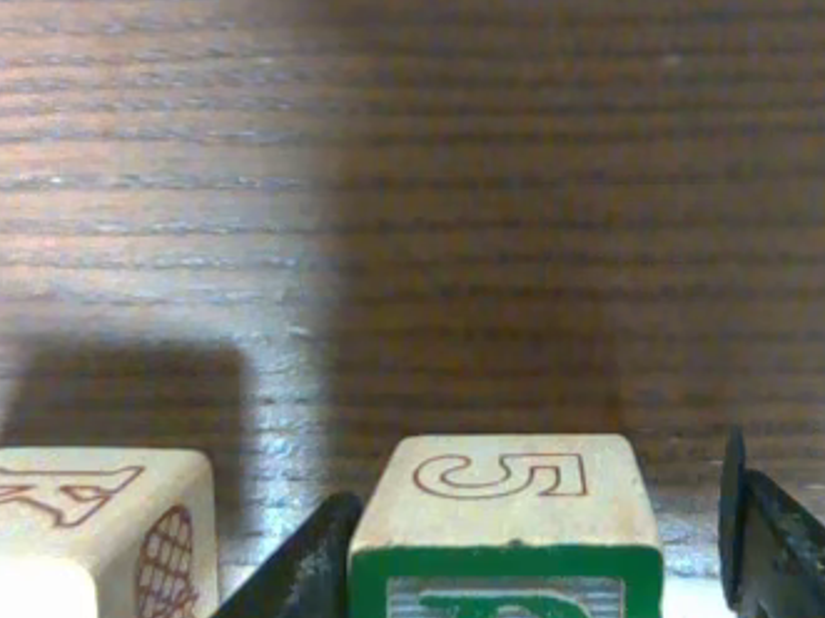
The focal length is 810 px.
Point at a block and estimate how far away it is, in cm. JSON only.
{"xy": [507, 564], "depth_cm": 7.6}
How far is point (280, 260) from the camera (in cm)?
10.2
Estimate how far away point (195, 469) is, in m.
0.101
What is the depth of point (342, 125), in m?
0.100
